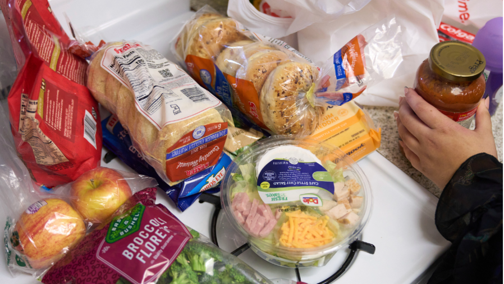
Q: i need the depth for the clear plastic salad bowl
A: 46.0 centimeters
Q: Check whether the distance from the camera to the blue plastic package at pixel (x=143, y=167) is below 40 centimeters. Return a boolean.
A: false
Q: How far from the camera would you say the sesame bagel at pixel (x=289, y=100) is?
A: 51.6 centimeters
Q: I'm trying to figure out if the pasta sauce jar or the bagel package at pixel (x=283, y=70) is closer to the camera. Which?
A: the pasta sauce jar
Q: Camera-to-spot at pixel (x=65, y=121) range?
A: 47.7 centimeters
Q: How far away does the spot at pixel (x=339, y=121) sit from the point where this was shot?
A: 57.1 centimeters
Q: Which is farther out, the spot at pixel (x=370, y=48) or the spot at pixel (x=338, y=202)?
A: the spot at pixel (x=370, y=48)
